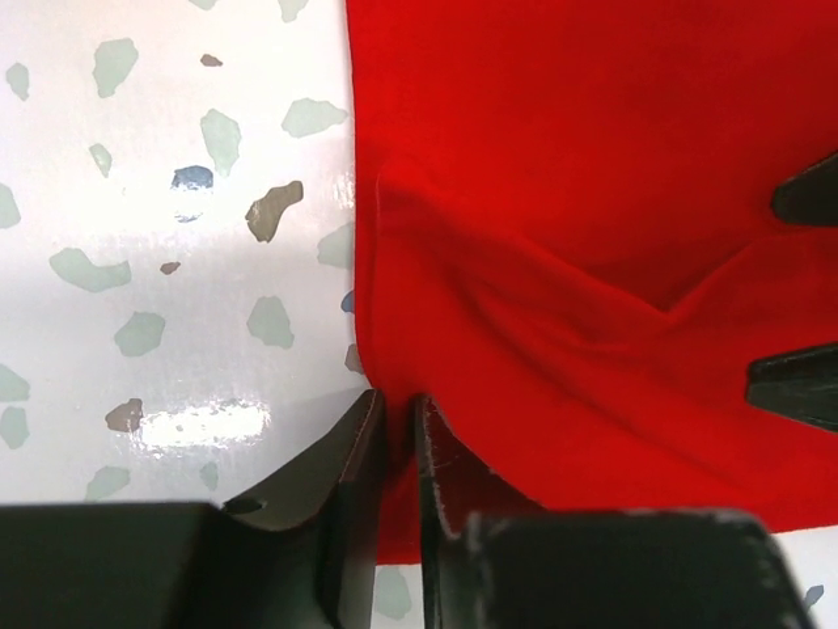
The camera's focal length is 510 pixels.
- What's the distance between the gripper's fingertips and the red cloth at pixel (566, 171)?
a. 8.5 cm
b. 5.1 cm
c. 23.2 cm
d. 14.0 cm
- a. 8.5 cm
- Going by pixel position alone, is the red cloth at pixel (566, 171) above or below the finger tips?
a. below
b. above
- b. above
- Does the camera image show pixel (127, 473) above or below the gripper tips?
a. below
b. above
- a. below
